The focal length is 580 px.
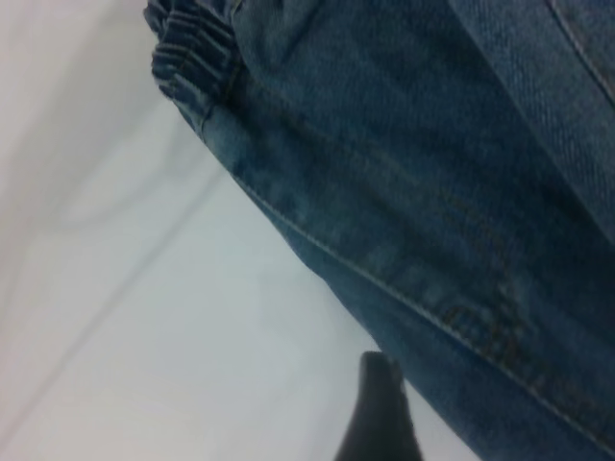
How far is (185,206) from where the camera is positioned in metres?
0.285

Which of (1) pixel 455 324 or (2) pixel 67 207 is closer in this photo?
(1) pixel 455 324

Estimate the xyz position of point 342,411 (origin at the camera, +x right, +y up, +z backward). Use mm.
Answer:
(16, -68, -226)

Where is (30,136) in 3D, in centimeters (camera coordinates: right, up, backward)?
(-15.8, 5.7, -34.2)

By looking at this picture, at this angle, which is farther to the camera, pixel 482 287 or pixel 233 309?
pixel 233 309

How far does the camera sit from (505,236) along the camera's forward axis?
0.635 feet

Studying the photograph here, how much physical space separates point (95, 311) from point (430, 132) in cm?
19.6

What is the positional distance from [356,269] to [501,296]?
49mm

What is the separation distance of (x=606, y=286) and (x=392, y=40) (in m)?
0.108

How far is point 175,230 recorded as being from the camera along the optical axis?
0.286 meters

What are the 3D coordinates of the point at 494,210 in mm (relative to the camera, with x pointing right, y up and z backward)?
(64, 8, -195)

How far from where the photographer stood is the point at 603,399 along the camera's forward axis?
17.9 cm

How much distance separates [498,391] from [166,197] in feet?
0.589

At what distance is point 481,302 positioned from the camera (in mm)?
193

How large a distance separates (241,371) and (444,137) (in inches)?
5.10

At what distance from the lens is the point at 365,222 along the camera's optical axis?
0.210 metres

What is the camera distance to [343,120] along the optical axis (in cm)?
21.5

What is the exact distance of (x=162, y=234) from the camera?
289mm

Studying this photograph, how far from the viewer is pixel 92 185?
0.317 meters

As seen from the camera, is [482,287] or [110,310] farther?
[110,310]

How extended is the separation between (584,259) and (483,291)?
0.105 ft
